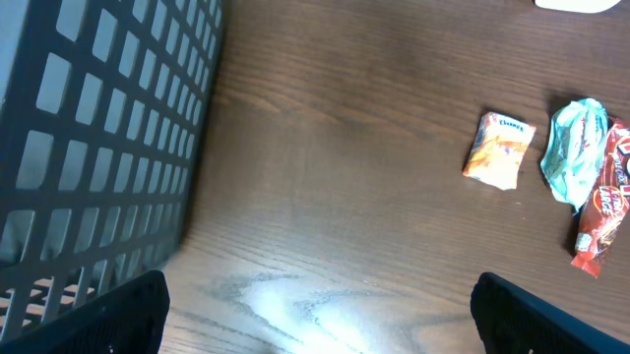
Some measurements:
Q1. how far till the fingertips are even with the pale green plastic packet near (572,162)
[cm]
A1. 23.3 cm

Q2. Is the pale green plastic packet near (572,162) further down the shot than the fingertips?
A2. No

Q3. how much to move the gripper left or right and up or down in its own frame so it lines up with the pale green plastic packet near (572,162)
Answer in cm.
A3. Right 26.6 cm; down 5.9 cm

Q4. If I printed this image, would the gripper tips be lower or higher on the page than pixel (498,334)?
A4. Higher

